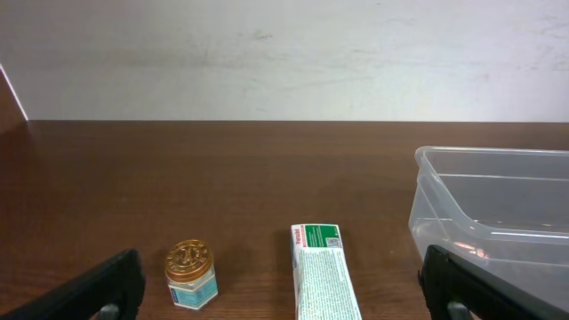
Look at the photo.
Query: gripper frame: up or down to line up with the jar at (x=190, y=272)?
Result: Down.
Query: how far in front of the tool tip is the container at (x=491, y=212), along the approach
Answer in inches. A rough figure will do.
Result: 8 in.
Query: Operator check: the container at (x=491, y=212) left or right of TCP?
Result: Right.
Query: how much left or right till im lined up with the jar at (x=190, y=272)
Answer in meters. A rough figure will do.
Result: 0.08 m left.
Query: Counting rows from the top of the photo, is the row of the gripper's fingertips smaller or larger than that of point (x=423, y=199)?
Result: Larger.
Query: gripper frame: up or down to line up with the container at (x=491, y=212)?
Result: Down.
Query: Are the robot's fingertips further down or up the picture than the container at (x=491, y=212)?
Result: Down.
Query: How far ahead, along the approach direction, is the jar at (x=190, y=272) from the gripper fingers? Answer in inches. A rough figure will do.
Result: 4 in.
